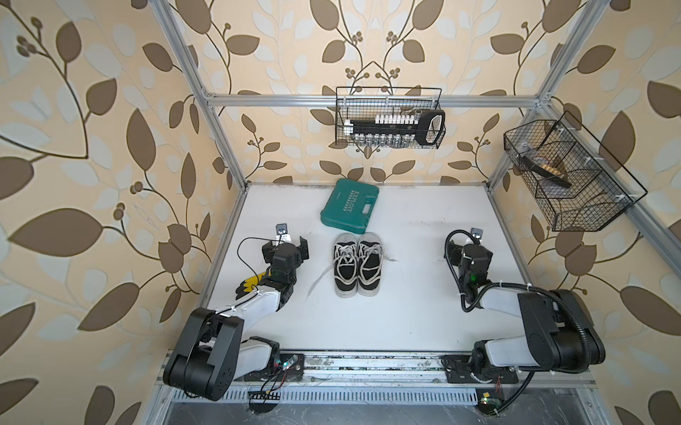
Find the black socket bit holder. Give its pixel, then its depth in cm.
(425, 128), 85.6 cm
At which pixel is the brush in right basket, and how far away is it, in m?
(541, 165), 0.761 m
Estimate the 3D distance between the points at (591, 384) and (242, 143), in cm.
143.0
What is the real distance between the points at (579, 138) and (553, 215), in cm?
31.6
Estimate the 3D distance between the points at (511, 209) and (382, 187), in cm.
59.0
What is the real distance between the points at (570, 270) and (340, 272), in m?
0.743
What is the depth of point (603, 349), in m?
0.431
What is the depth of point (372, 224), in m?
1.107
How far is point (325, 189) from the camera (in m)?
1.214
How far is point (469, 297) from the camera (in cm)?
69.1
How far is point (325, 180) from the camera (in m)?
1.218
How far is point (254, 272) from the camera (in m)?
0.720
